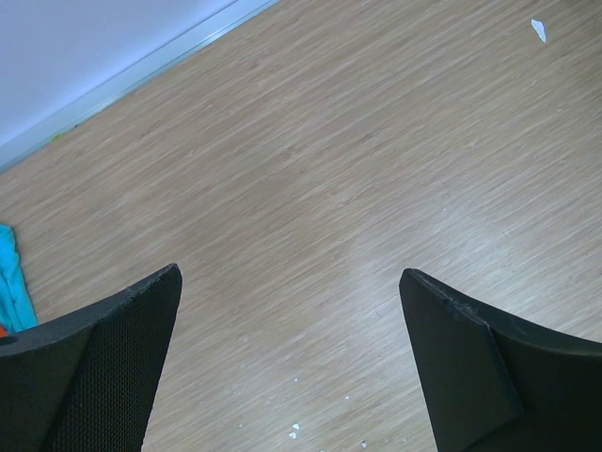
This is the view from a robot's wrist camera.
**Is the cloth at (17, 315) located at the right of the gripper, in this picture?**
No

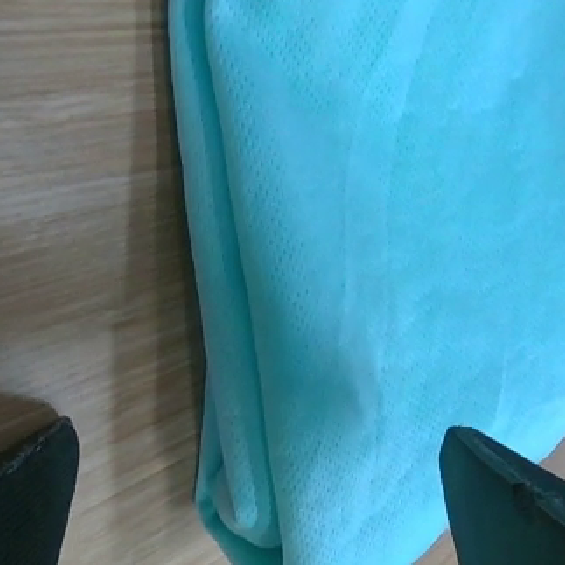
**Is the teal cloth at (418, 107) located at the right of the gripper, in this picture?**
Yes

